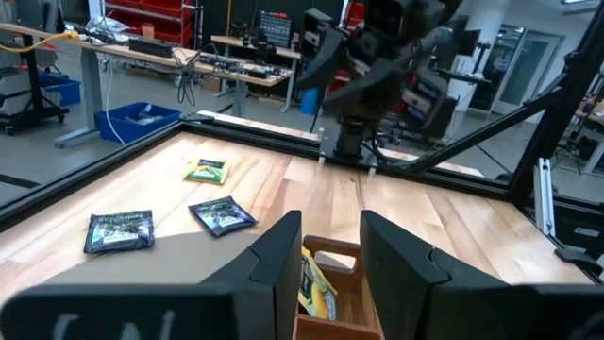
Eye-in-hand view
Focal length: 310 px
Along the gripper's own axes, the wooden tray located at (361,310) is offset from the fingertips by 42 mm to the right, 160 mm down and 125 mm forward.
